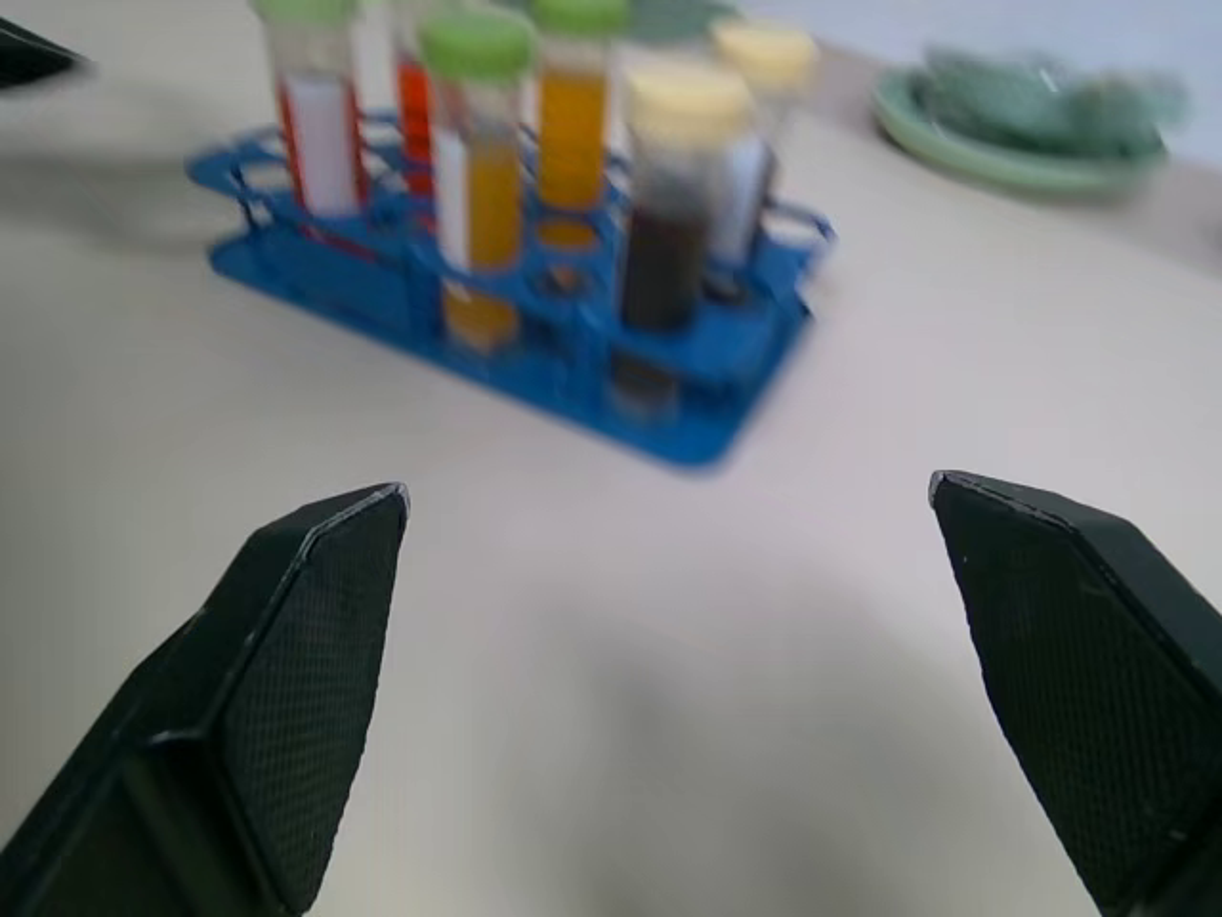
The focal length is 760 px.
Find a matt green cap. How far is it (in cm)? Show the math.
Pixel: (468, 42)
Endpoints: (421, 45), (531, 45)
Apparent span = 531 − 421 = 110 px
Physical span ≈ 3.3 cm
Distance = focal length × physical span / apparent span = 760 × 3.3 / 110 = 22.8 cm
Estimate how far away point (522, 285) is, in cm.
26.6
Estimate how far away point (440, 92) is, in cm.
23.1
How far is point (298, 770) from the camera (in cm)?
6.8
